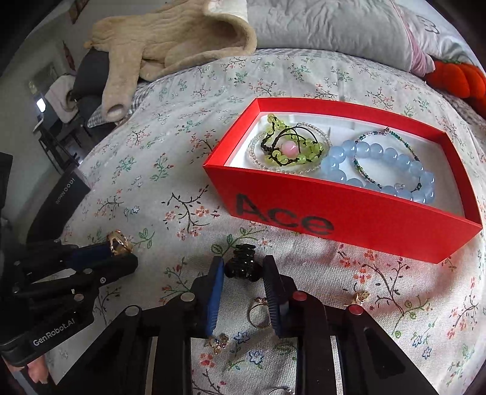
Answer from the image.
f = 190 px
[request] The black hair clip — how wide is it in reality, in m?
[reply] around 0.019 m
[request] Depth of the gold earring from the viewer, in m?
[reply] around 0.089 m
[request] Now find how far the black hair clip @ column 243, row 267 is from the gold earring @ column 359, row 296. (in m)
[reply] around 0.075 m
[request] What's the depth to the small flower stud, in m?
[reply] around 0.098 m
